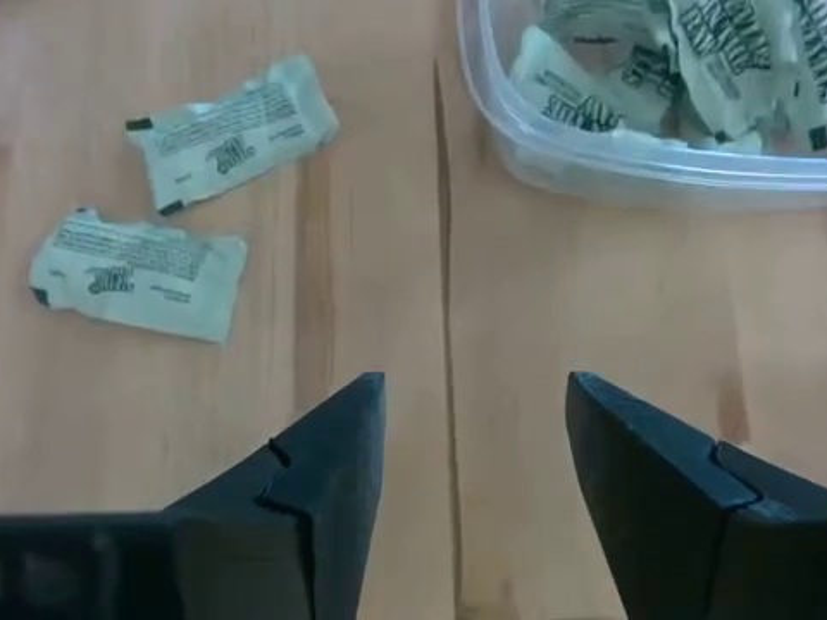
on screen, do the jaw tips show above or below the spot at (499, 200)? In the shot, the jaw tips are below the spot at (499, 200).
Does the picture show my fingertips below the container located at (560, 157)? Yes.
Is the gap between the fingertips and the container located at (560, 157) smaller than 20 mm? no
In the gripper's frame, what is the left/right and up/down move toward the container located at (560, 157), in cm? You'd move 1.8 cm to the right and 4.2 cm up.
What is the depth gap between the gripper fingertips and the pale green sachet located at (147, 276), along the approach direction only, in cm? The pale green sachet located at (147, 276): 5.5 cm.
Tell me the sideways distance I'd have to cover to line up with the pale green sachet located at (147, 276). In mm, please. Roughly 92 mm to the left.
